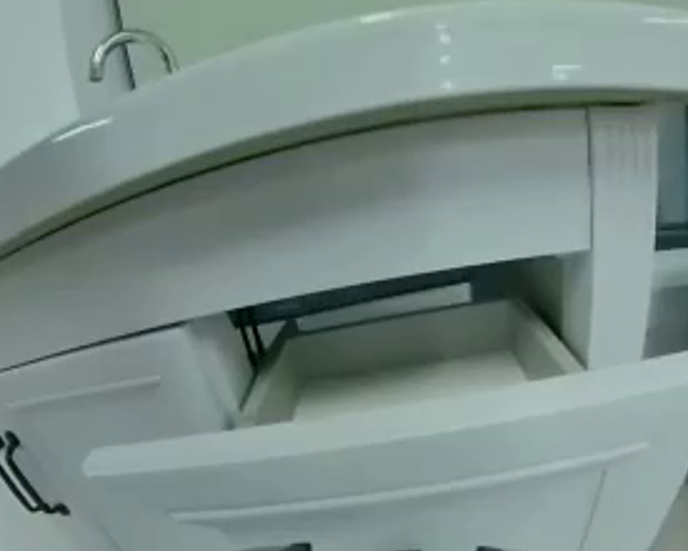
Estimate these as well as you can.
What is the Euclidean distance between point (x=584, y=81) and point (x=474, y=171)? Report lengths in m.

0.078 metres

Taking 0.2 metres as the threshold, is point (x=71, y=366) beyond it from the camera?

Yes

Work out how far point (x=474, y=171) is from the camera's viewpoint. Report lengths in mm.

219 millimetres

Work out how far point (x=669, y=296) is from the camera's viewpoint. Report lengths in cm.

64.9 centimetres

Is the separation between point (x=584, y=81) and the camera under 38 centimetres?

Yes

